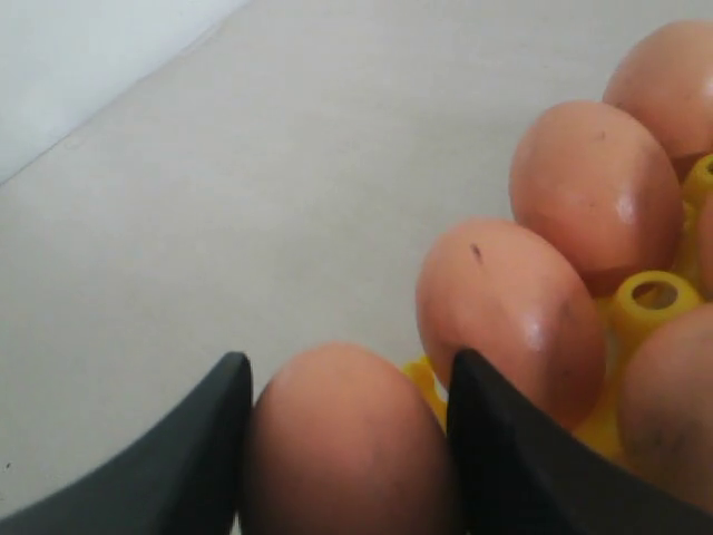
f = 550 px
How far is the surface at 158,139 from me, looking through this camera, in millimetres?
466 mm.
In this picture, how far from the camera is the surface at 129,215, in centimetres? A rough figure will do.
38 cm.
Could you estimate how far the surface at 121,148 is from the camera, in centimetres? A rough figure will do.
48 cm.
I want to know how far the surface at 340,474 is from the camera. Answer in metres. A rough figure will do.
0.09 m.
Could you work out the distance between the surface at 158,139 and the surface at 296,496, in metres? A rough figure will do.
0.43 m.
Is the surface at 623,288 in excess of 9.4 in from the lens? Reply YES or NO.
NO.
